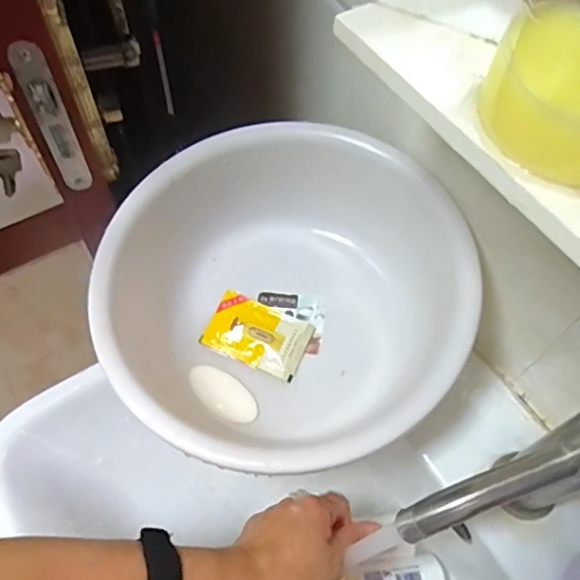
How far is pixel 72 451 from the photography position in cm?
51.6

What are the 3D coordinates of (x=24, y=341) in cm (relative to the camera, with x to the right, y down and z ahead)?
(-69.0, 13.4, 141.0)

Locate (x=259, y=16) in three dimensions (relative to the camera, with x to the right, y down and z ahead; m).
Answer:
(-0.073, -0.650, 1.291)

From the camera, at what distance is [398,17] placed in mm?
299

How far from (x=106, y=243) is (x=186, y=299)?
0.122 metres

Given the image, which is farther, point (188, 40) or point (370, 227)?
point (188, 40)

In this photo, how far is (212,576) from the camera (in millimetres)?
352

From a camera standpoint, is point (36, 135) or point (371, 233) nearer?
point (36, 135)

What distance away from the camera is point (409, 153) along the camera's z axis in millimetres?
487

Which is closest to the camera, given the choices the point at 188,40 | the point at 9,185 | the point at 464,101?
the point at 464,101

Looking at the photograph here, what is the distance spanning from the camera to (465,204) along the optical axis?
469 mm

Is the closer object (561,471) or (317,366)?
(561,471)

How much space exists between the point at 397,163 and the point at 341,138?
0.186 feet

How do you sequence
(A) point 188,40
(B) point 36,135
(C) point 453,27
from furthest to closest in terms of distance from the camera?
(A) point 188,40 > (B) point 36,135 > (C) point 453,27

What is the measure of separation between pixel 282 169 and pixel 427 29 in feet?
0.818

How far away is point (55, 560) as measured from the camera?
0.300 meters

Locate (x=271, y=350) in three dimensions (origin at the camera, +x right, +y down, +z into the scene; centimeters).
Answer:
(-1.8, 5.8, 52.5)

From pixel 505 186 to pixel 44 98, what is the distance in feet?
1.036

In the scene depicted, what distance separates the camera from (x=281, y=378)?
51.7cm

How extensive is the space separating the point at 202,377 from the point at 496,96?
37.3cm

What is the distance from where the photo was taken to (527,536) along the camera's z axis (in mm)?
448

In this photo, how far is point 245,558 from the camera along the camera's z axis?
0.379m

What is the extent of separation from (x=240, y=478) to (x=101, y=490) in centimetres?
13.7
